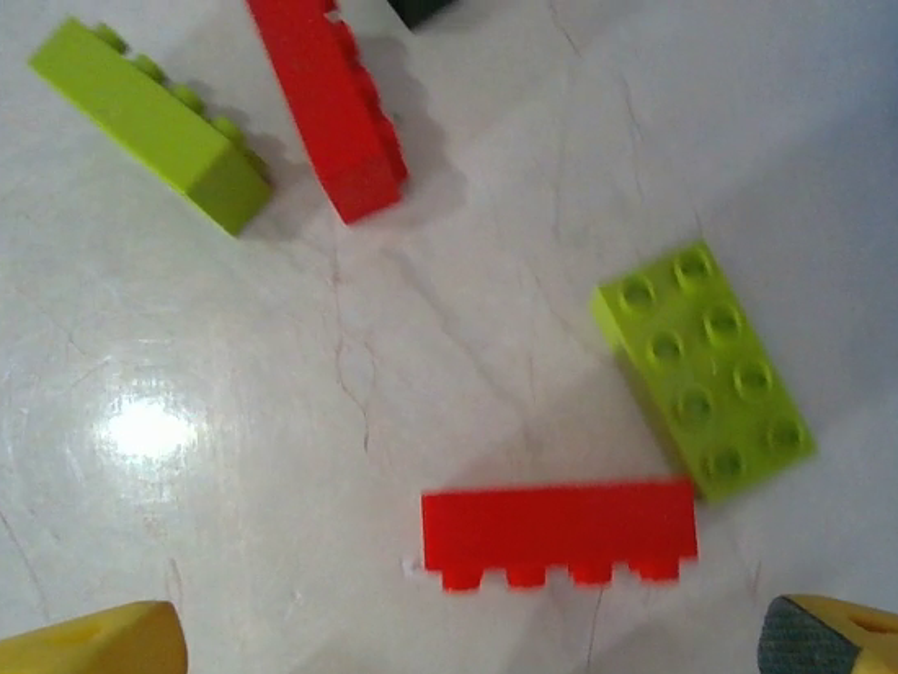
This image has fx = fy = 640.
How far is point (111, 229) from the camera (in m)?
0.20
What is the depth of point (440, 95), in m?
0.20
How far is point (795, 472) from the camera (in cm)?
17.7
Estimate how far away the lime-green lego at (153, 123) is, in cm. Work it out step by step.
Physical span ≈ 2.4 cm
Edge pixels: (131, 151), (184, 86)
Apparent span = √((184 - 131)² + (151 - 86)²) = 84 px
Distance = focal length × physical span / apparent span = 640 × 2.4 / 84 = 18.3 cm
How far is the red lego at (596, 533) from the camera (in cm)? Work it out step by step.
Physical span ≈ 6.3 cm
Edge pixels: (423, 542), (694, 529)
Apparent span = √((694 - 423)² + (542 - 529)²) = 271 px
Distance = focal length × physical span / apparent span = 640 × 6.3 / 271 = 14.9 cm
